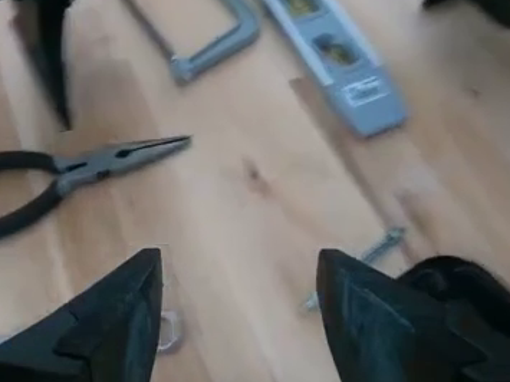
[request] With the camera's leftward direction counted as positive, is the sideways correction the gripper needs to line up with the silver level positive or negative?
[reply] negative
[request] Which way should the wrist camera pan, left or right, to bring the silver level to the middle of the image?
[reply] right
